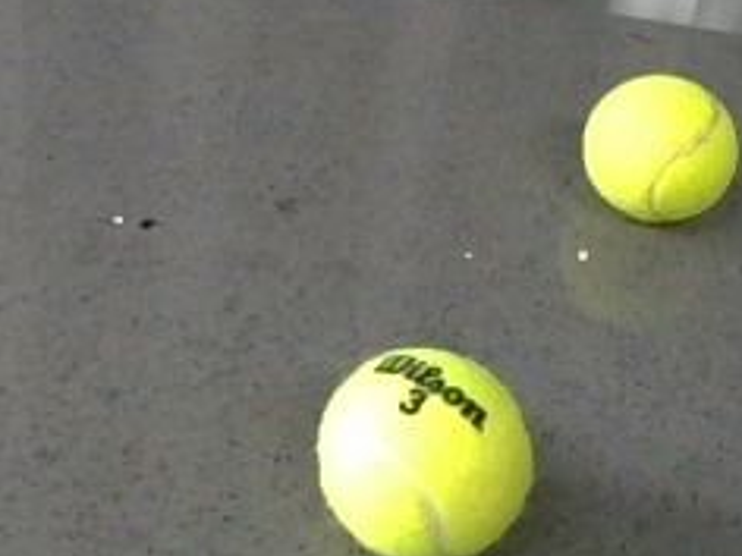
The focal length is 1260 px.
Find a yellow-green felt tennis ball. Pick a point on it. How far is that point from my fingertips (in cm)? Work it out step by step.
Where the fingertips would meet: at (357, 367), depth ≈ 10.2 cm
Yellow-green felt tennis ball: at (422, 453), depth ≈ 37.6 cm
Forward = object depth - fingertip depth = 37.6 - 10.2 = 27.4 cm
Right of the fingertips ≈ 4.4 cm
Down from the fingertips ≈ 8.4 cm
Total distance = √(forward² + right² + down²) = √(27.4² + 4.4² + 8.4²) = 29.0 cm
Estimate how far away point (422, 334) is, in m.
0.49
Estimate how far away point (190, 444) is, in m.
0.44
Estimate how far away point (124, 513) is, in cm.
41.2
